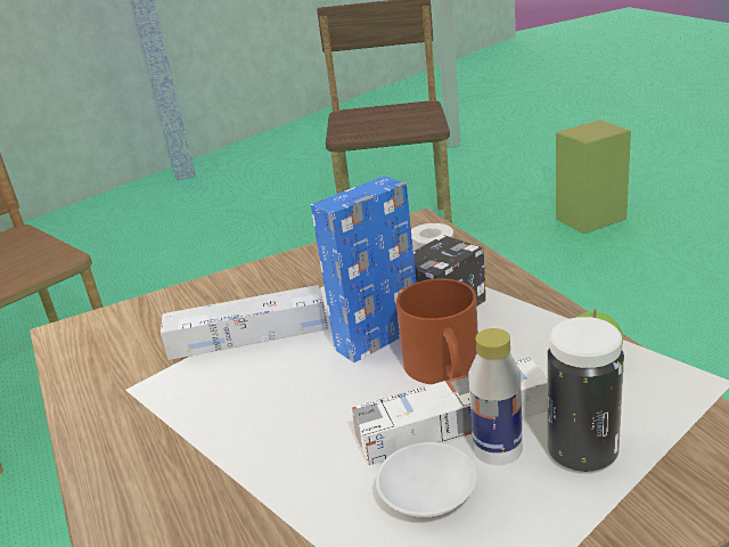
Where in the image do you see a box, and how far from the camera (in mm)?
(243, 321), 923 mm

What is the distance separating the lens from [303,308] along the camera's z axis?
928 millimetres

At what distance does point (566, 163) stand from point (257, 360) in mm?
2178

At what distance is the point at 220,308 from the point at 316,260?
0.211 metres

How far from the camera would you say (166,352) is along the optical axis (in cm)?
92.5

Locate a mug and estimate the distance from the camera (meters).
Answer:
(437, 334), 0.792 meters

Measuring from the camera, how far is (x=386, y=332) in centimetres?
89.3

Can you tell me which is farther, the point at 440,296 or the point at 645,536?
the point at 440,296

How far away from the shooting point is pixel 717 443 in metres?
0.694

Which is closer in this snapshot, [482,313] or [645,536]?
[645,536]

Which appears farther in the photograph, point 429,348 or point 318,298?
point 318,298

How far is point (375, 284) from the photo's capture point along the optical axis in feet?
2.816

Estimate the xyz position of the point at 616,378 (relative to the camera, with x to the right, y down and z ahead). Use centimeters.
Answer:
(21.2, 8.9, 63.7)

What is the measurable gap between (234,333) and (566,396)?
0.432 metres

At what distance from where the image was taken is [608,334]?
0.642m

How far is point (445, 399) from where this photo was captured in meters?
0.742

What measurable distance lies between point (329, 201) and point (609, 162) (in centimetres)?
220.0

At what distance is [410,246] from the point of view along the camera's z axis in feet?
2.864

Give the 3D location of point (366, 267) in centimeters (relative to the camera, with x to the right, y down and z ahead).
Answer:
(0.2, -0.7, 84.2)
